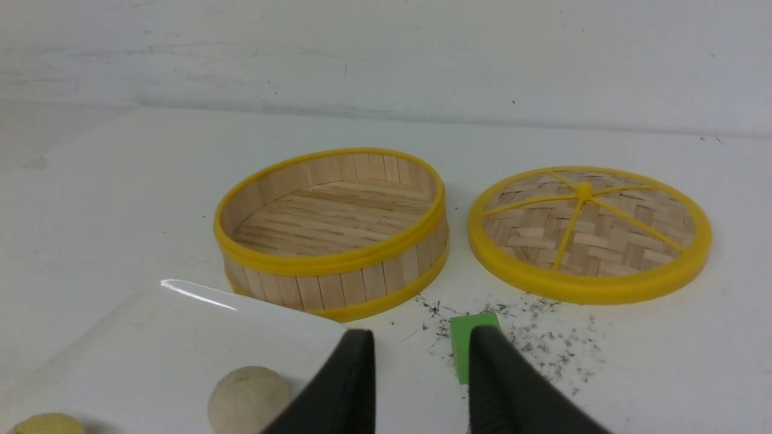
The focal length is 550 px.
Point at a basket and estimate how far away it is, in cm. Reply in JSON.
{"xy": [330, 223], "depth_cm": 55.5}
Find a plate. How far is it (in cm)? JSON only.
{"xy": [132, 378], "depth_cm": 42.7}
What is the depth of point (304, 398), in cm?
8.7
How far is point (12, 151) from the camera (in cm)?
93.7
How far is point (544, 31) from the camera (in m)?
0.706
